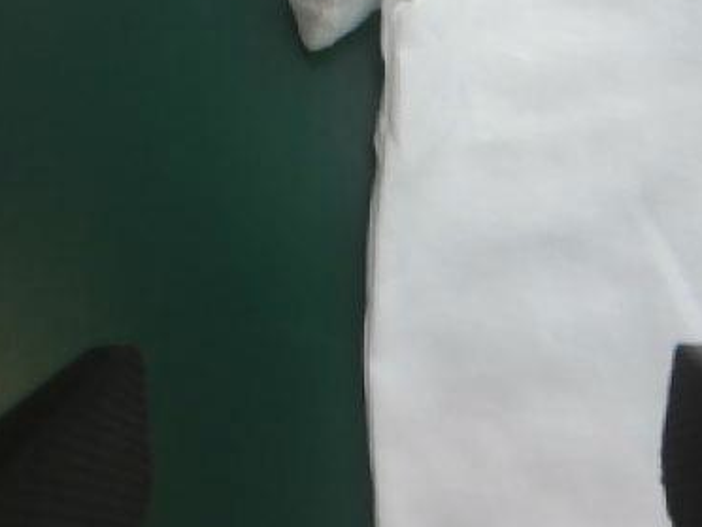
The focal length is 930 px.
Input: depth of point (66, 274)
Reply in plain English.
Output: Roughly 23.0 cm.
Input: What distance is there between point (267, 48) and point (399, 369)? Reply in plain English.
Output: They're about 8.6 cm apart.
Input: Is point (553, 376) more distant from the camera than 57 cm?
Output: No
Input: Determine whether point (267, 48) is located at a distance greater than 30 cm from the camera.
Output: No
Input: How far off is point (308, 12) from whoever took this picture? Reply in plain English.
Output: That's 21.8 cm.
Input: Let me know the depth of point (233, 465). Reply in plain English.
Output: Close to 23.0 cm.
Input: For the log: distance between point (308, 12) and point (233, 465)? Reply in plain English.
Output: About 10.9 cm.
